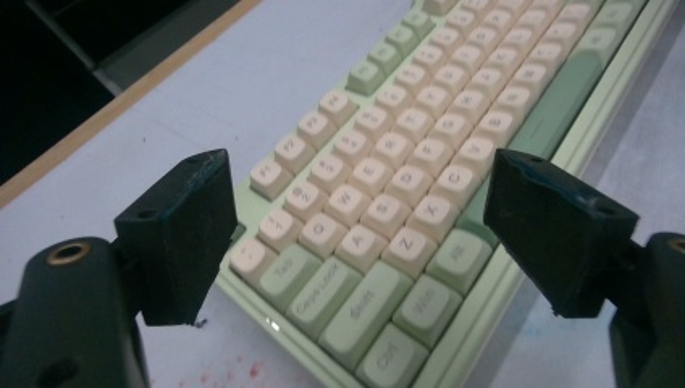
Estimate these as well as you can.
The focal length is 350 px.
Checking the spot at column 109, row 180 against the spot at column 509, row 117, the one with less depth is the spot at column 509, row 117.
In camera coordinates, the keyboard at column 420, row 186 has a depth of 15.9 centimeters.
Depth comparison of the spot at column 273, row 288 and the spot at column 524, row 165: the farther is the spot at column 273, row 288.
